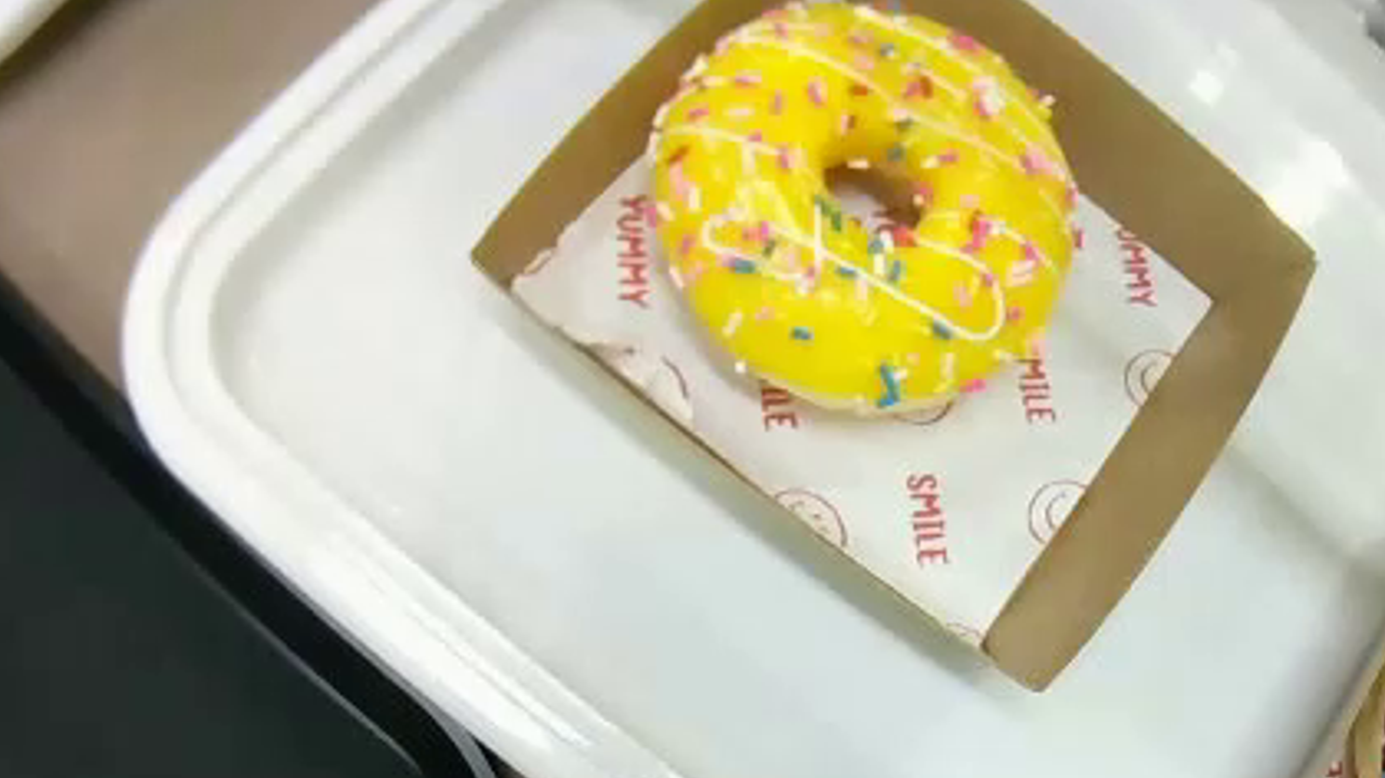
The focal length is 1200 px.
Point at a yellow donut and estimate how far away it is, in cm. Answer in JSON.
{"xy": [862, 314], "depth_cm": 22.7}
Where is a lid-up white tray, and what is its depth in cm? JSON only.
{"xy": [512, 529], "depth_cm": 23.9}
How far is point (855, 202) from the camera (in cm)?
24.8
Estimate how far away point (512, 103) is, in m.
0.25
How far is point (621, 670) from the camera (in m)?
0.24
